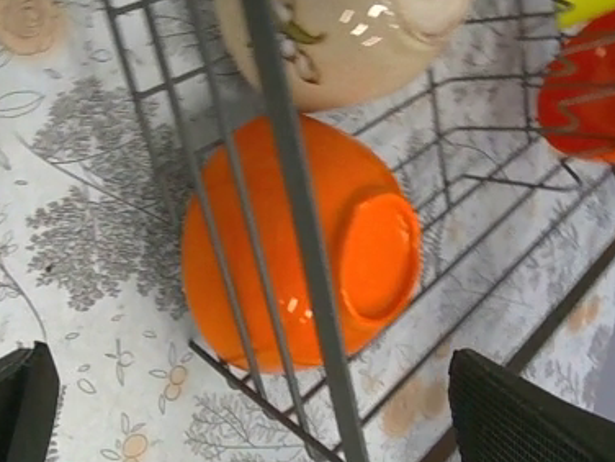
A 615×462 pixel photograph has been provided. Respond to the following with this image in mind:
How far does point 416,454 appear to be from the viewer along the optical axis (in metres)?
0.489

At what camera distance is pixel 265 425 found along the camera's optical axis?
0.368 m

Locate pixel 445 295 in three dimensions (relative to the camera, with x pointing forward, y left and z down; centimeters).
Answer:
(49.1, -9.4, 4.5)

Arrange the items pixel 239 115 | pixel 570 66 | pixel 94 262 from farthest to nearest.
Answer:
pixel 570 66
pixel 239 115
pixel 94 262

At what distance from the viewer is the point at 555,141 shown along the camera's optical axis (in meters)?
0.476

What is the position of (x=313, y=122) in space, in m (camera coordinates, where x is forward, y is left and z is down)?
(0.303, -0.002, -0.046)

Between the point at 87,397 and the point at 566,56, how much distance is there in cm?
37.4

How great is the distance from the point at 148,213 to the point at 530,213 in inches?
14.50

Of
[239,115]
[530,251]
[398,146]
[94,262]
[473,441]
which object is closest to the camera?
[473,441]

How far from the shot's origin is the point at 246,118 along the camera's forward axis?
1.087 ft

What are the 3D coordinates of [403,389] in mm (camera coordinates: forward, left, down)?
(466, -62, 105)

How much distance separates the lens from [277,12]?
0.265m

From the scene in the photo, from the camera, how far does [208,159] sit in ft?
0.951

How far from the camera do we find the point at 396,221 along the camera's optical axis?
0.967 feet

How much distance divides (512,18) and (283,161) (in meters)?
0.359

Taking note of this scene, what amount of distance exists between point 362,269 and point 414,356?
0.206 metres

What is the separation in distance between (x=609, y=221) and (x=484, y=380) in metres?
0.628

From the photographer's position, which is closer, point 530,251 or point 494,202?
point 494,202

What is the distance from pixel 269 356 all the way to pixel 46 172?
11.2 cm

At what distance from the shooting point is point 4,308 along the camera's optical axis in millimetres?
252

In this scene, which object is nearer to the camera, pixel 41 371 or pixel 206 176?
pixel 41 371

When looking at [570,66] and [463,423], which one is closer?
[463,423]

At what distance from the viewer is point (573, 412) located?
0.105m
